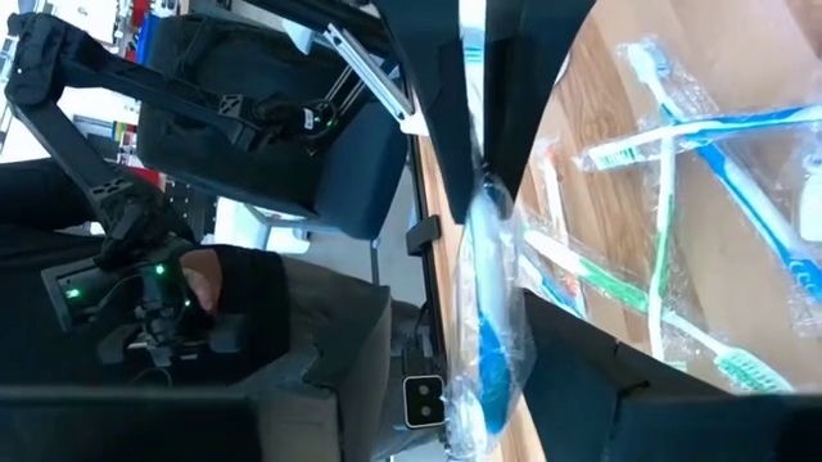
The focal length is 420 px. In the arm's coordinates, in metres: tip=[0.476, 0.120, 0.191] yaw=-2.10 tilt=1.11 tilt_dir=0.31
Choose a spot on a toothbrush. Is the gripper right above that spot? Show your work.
Toothbrush: at (752, 376)
Where the gripper would land: (744, 328)
Gap right in the picture ≈ -0.001 m
Gap up in the picture ≈ -0.024 m
Picture right, in the arm's axes = (cos(yaw), sin(yaw)) = (cos(-2.10), sin(-2.10)) = (-0.505, -0.863)
Picture up, in the arm's axes = (-sin(yaw), cos(yaw)) = (0.863, -0.505)
Move = gap right · picture right + gap up · picture up = -0.001 · (-0.505, -0.863) + (-0.024) · (0.863, -0.505) = (-0.020, 0.013) m
New position = tip + move = (0.476, 0.120) + (-0.020, 0.013) = (0.456, 0.133) m
Distance to move = √((-0.020)² + 0.013²) = 0.024 m
Lined up (within 0.02 m)? 0.024 ≥ 0.02, so no
